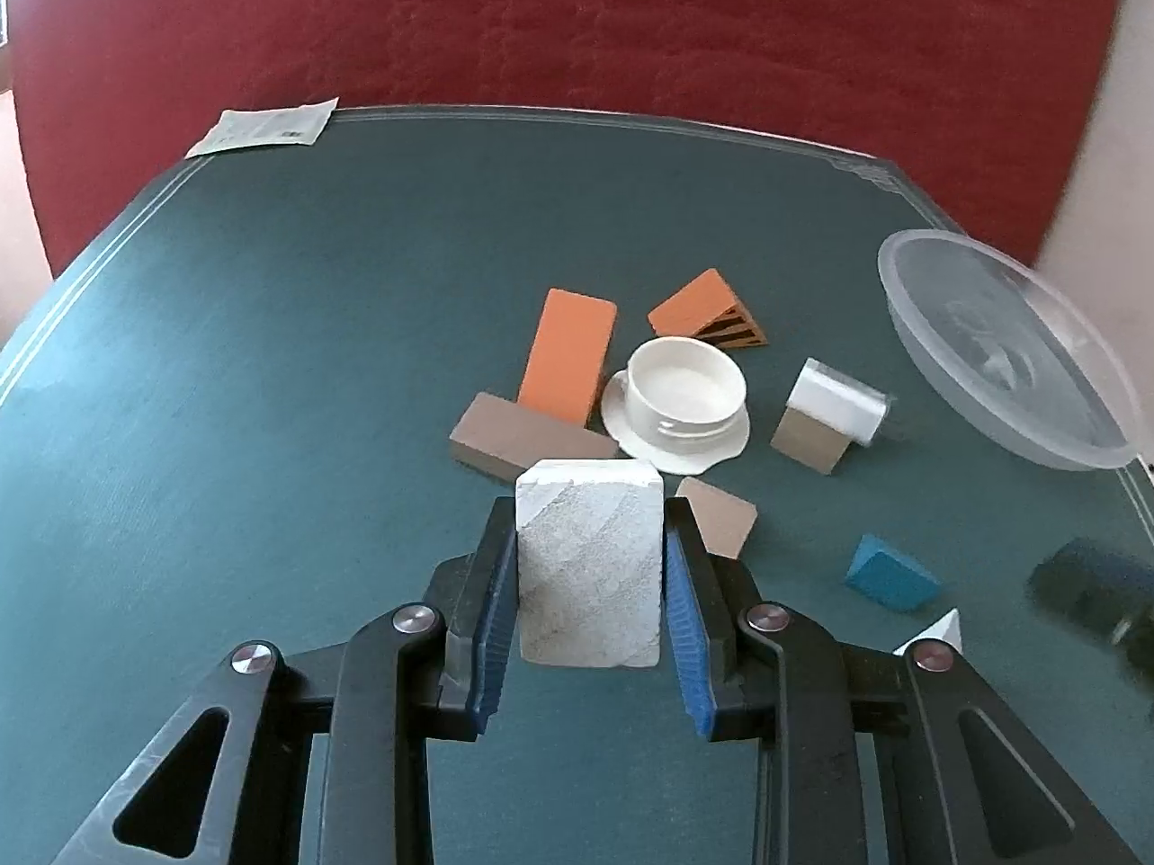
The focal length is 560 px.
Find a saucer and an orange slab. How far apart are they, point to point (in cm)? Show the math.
Saucer: pixel (691, 457), depth ≈ 20.9 cm
Orange slab: pixel (560, 375), depth ≈ 21.3 cm
Gap across the image ≈ 5.9 cm
Depth gap = 21.3 - 20.9 = 0.4 cm
Distance = √(gap across the image² + depth gap²) = √(5.9² + 0.4²) = 5.9 cm
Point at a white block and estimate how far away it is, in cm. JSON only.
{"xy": [585, 517], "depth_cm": 9.7}
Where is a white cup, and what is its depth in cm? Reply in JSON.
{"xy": [685, 387], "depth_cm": 22.1}
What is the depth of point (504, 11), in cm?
48.7
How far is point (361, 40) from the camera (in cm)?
47.6
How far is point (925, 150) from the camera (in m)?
0.64
